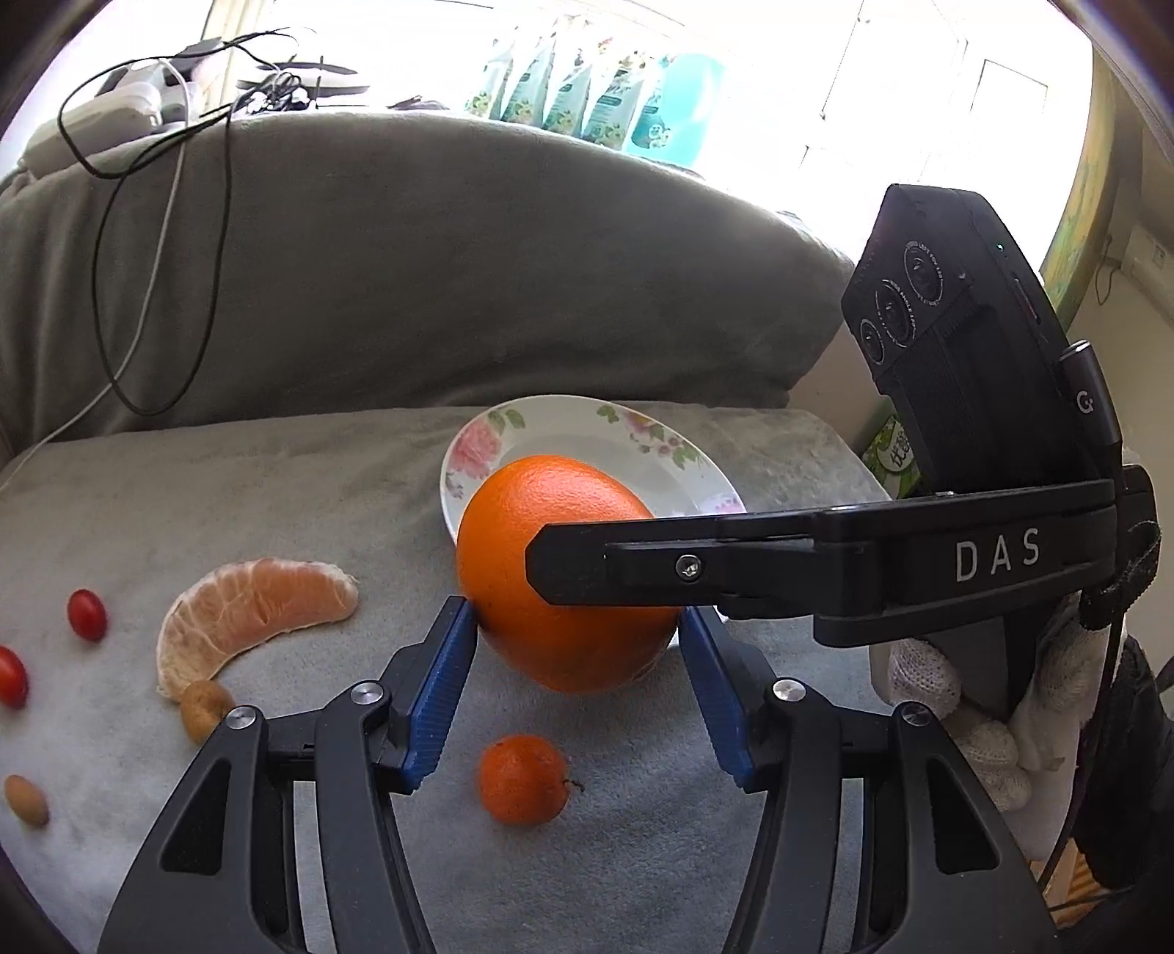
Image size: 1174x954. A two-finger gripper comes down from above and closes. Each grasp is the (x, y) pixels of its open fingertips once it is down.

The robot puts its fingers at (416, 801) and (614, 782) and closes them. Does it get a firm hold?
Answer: Yes

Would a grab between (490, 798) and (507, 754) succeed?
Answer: No

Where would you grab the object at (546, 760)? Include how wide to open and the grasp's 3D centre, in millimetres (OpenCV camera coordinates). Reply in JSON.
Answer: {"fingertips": [[476, 726], [565, 841]], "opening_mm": 59, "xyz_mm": [-23, 116, 147]}

